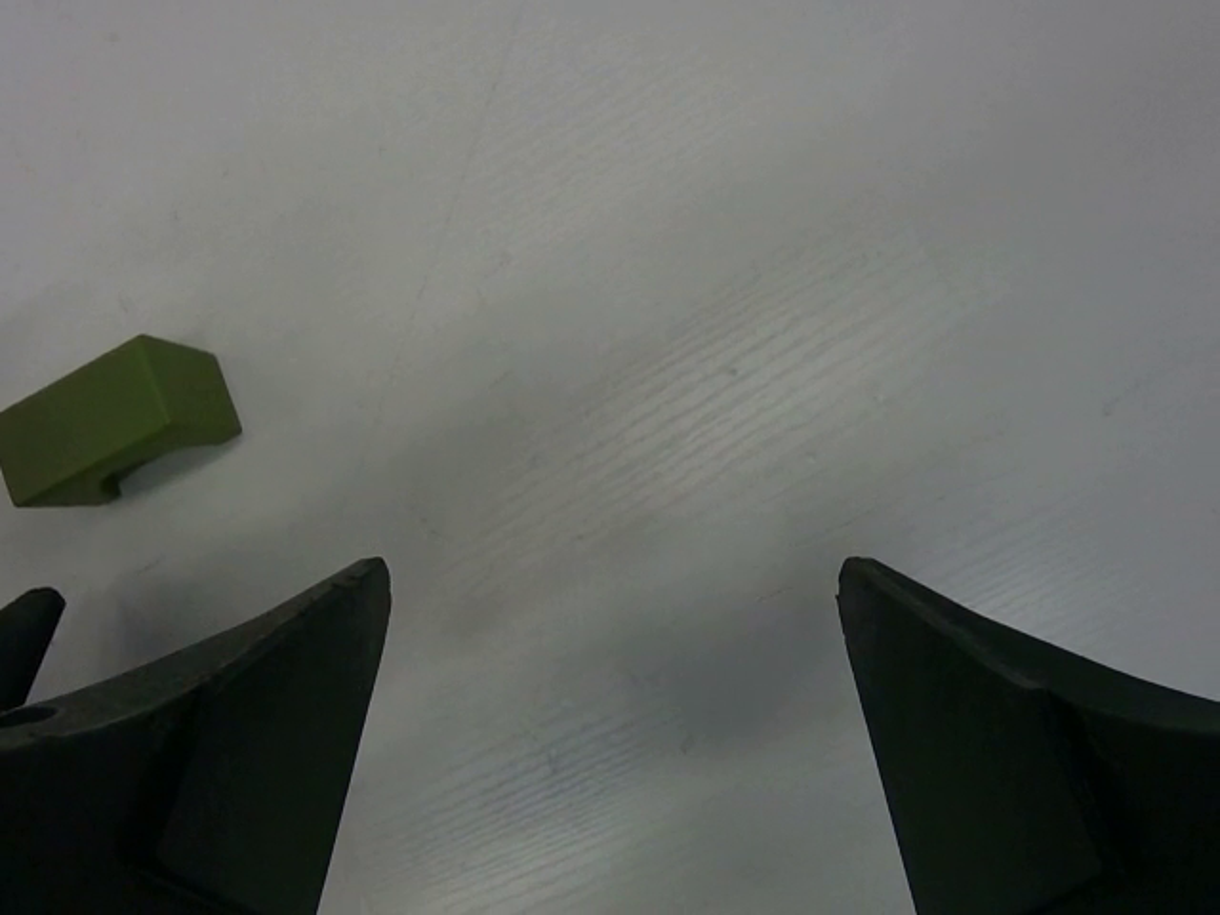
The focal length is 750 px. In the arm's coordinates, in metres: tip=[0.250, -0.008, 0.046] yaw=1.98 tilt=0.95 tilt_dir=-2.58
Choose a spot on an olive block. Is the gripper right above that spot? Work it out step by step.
Olive block: at (149, 399)
Spot straight below the gripper: (667, 545)
Gap right in the picture: about -0.142 m
Gap up in the picture: about 0.041 m
Picture right, in the arm's axes = (cos(yaw), sin(yaw)) = (cos(1.98), sin(1.98)) = (-0.398, 0.917)
Picture up, in the arm's axes = (-sin(yaw), cos(yaw)) = (-0.917, -0.398)
Move = gap right * picture right + gap up * picture up = -0.142 * (-0.398, 0.917) + 0.041 * (-0.917, -0.398) = (0.019, -0.147) m
Target = tip + move = (0.250, -0.008) + (0.019, -0.147) = (0.269, -0.155) m
Distance to move = sqrt(0.019^2 + (-0.147)^2) = 0.148 m
Lined up (within 0.02 m)? 0.148 >= 0.02, so no
